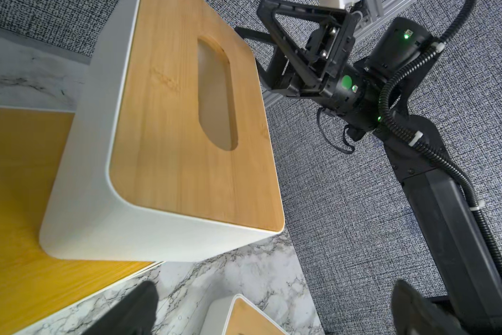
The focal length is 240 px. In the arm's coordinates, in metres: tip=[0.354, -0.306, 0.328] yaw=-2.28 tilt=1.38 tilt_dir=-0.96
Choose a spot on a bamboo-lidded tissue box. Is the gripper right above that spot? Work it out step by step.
Bamboo-lidded tissue box: pixel (166, 186)
Spot straight below the gripper: (219, 305)
Error right in the image ≈ -0.044 m
Error up in the image ≈ 0.034 m
Image right, in the arm's axes = (cos(yaw), sin(yaw)) = (cos(-2.28), sin(-2.28)) = (-0.651, -0.759)
Image up, in the arm's axes = (-sin(yaw), cos(yaw)) = (0.759, -0.651)
Move = error right × image right + error up × image up = -0.044 × (-0.651, -0.759) + 0.034 × (0.759, -0.651) = (0.054, 0.011) m
Target = tip + move = (0.354, -0.306) + (0.054, 0.011) = (0.408, -0.295) m
Distance to move = √(0.054² + 0.011²) = 0.055 m
Lined up (within 0.02 m)? 0.055 ≥ 0.02, so no
